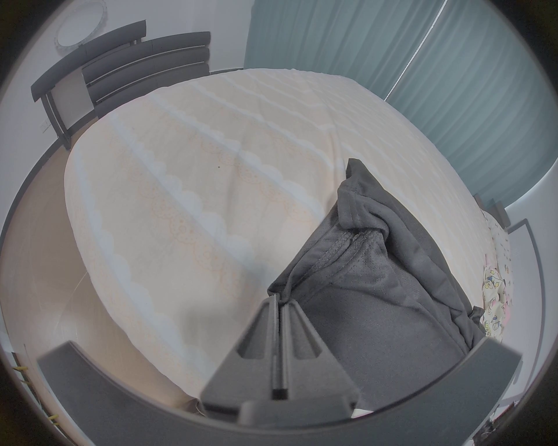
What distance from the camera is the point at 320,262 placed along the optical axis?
11.4 cm

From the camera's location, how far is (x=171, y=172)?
0.120 metres

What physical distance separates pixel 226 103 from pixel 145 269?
251 millimetres

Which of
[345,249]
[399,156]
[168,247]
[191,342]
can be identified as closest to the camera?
[191,342]

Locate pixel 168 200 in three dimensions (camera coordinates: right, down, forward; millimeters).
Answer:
(-91, -18, 108)

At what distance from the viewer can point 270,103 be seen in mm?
225

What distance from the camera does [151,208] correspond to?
0.102m

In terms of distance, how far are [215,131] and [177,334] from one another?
0.201 metres

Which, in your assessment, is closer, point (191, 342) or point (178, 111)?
point (191, 342)

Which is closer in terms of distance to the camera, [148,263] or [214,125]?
[148,263]

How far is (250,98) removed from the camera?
0.221 meters

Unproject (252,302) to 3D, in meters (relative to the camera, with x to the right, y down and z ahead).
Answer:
(-0.017, 0.054, 0.094)

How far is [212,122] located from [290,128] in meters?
0.108

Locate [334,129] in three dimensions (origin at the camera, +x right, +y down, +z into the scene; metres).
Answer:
(0.094, -0.154, 0.217)

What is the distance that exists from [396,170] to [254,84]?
0.342m

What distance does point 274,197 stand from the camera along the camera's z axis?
0.134 m

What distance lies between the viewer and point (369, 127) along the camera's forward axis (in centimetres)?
29.2

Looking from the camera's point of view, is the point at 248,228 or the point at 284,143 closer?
the point at 248,228

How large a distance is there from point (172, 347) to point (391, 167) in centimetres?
36.8

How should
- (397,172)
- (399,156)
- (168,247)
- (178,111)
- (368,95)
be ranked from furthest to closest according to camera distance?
(368,95), (399,156), (397,172), (178,111), (168,247)

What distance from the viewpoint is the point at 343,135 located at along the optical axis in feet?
0.740

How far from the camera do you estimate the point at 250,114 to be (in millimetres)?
192
